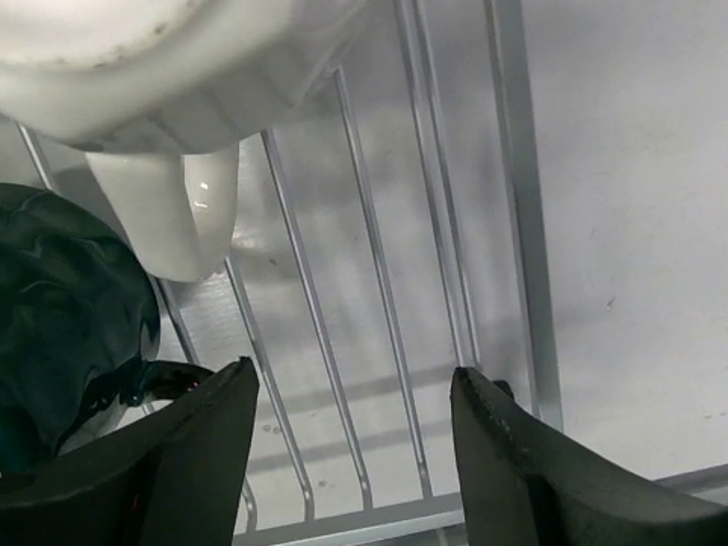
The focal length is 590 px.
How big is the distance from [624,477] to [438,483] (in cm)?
22.8

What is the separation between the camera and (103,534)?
6.7 cm

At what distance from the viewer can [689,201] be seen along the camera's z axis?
0.246 meters

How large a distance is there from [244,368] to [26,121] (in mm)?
78

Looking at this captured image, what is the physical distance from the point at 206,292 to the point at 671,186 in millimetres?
198

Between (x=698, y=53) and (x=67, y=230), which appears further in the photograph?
(x=698, y=53)

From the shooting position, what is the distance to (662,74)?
22.6 centimetres

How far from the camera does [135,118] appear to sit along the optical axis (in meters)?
0.075

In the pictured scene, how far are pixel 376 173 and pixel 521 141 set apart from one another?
10.3 centimetres

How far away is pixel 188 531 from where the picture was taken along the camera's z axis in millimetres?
96

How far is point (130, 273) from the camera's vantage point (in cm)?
18.6

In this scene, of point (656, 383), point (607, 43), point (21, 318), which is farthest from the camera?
point (656, 383)

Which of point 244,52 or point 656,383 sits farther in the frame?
point 656,383

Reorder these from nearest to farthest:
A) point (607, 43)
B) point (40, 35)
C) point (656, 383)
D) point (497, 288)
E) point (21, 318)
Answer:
point (40, 35) < point (21, 318) < point (607, 43) < point (497, 288) < point (656, 383)

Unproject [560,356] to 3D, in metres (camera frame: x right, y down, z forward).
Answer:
(0.091, 0.039, 0.270)

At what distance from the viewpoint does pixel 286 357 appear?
0.864 feet

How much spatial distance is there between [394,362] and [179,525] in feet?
0.591

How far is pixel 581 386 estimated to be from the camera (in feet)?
0.907

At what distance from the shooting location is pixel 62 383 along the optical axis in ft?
0.459

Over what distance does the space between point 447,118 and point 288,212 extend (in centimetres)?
7.2

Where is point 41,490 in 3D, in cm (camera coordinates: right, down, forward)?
(-3.9, 2.6, 7.0)

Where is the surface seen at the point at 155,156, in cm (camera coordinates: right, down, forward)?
(-3.3, -1.8, 9.6)

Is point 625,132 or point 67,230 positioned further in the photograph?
point 625,132
